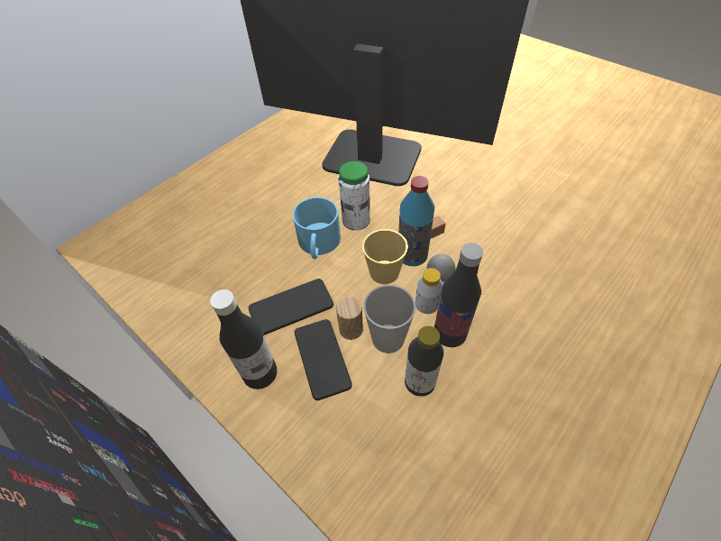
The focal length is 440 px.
depth at the phone at (323, 360): 29.7 in
depth at the cup at (385, 252): 34.3 in
depth at pixel (427, 17): 31.2 in
